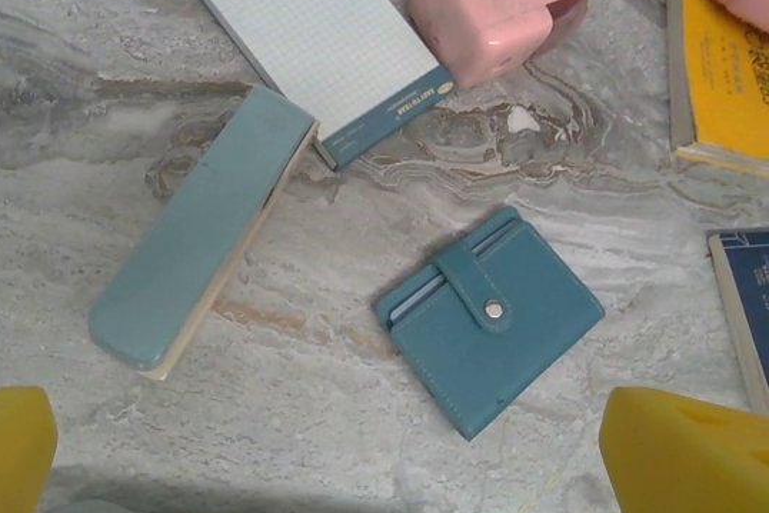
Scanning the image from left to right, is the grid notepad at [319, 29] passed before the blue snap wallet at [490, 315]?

yes

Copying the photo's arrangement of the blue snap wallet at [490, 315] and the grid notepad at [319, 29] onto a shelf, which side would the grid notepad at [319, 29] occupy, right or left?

left

